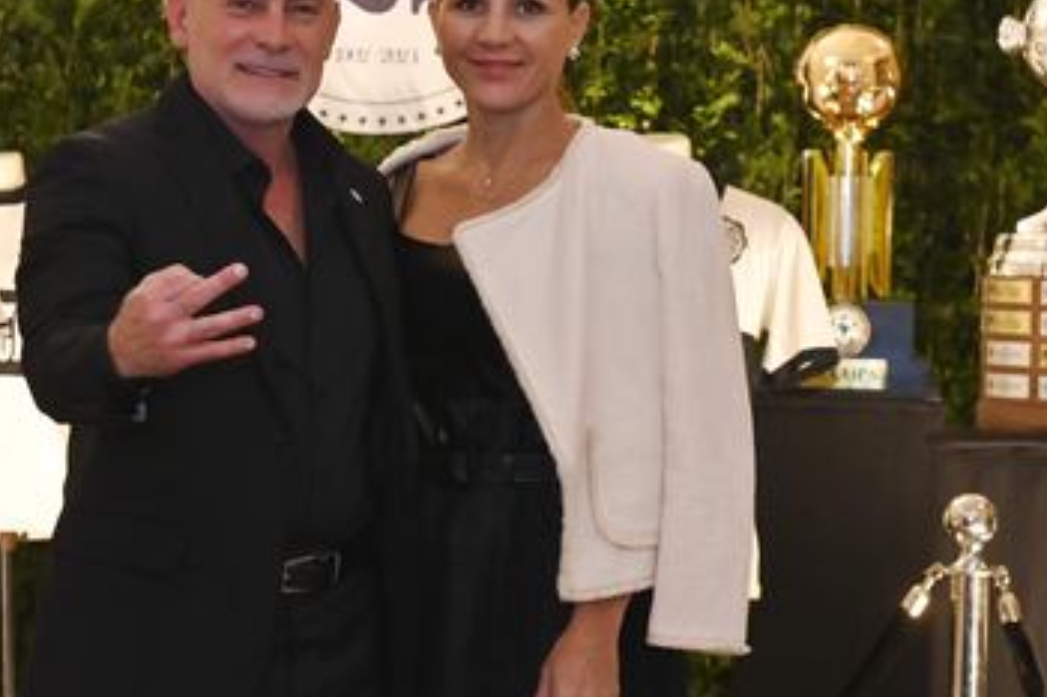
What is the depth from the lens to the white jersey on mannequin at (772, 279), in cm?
595.3
